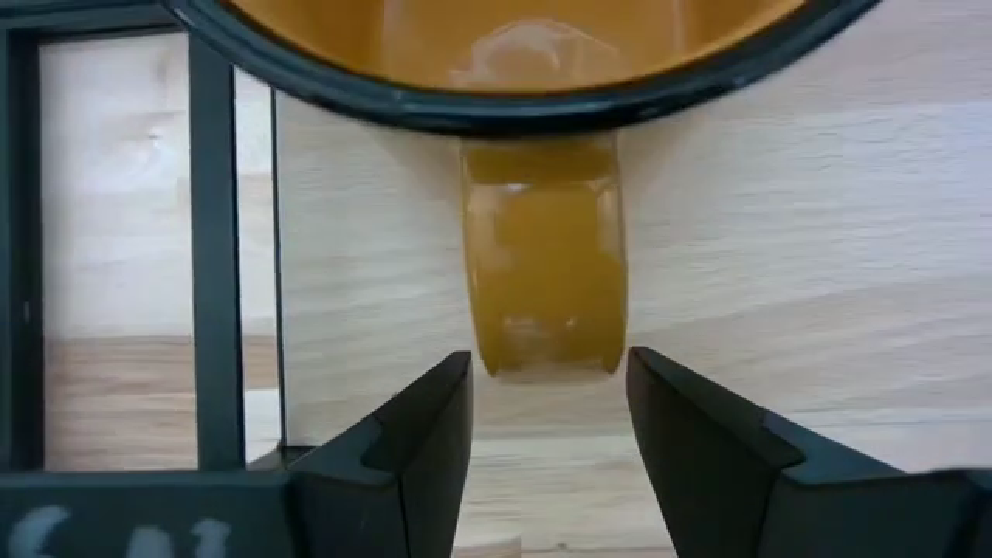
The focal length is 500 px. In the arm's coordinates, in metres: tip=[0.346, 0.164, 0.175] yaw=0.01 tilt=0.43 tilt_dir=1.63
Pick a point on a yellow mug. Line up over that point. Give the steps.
Yellow mug: at (541, 272)
Where the gripper would land: (540, 361)
Gap right in the image ~ -0.003 m
Gap up in the image ~ 0.019 m
Image right, in the arm's axes = (cos(yaw), sin(yaw)) = (cos(0.01), sin(0.01)) = (1.000, 0.010)
Image up, in the arm's axes = (-sin(yaw), cos(yaw)) = (-0.010, 1.000)
Move = gap right * image right + gap up * image up = -0.003 * (1.000, 0.010) + 0.019 * (-0.010, 1.000) = (-0.003, 0.019) m
New position = tip + move = (0.346, 0.164) + (-0.003, 0.019) = (0.343, 0.183) m
Length of the move = sqrt((-0.003)**2 + 0.019**2) = 0.019 m
Lined up to begin with (within 0.02 m)? 0.019 < 0.02, so yes
